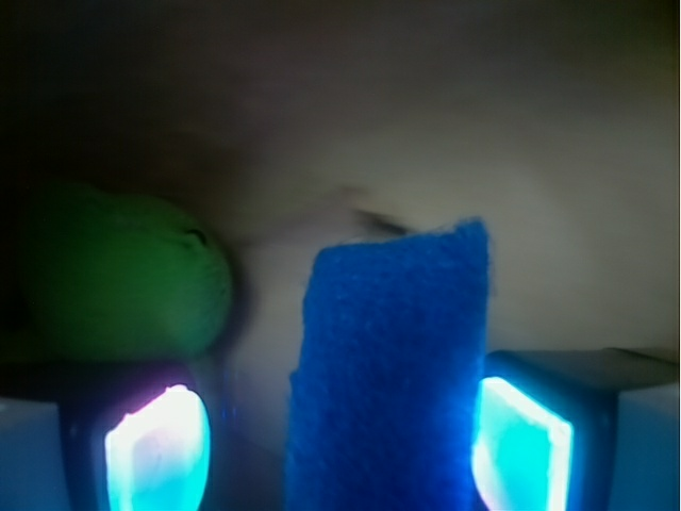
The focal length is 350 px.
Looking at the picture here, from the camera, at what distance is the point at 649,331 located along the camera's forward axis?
0.086m

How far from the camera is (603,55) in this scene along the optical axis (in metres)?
0.094

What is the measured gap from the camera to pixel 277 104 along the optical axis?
101 millimetres

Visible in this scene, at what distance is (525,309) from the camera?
0.091m

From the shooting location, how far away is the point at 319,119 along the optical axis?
0.100 metres

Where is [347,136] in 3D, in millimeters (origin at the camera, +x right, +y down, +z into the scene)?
(7, -35, 99)

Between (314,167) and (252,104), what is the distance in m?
0.026

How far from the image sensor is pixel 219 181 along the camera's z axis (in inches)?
4.00

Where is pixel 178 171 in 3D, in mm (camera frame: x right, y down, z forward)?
(-43, -26, 102)

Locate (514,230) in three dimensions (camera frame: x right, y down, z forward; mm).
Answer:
(53, -8, 95)

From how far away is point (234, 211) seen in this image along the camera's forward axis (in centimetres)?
10.1

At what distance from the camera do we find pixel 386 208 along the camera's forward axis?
9.8 cm

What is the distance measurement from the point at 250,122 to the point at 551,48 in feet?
0.300

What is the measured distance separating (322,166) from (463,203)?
41 millimetres

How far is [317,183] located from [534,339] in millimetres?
72

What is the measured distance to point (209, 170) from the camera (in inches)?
4.00

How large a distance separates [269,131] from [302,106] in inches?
0.47
